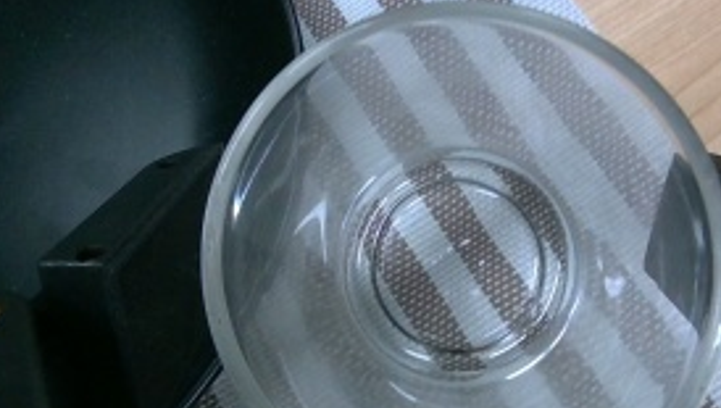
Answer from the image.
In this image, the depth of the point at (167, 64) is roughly 17.7 centimetres.
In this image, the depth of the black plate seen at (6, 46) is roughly 19.0 centimetres.
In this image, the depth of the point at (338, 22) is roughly 17.7 centimetres.
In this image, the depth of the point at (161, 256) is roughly 7.7 centimetres.
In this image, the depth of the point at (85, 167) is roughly 18.0 centimetres.
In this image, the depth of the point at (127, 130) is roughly 17.9 centimetres.
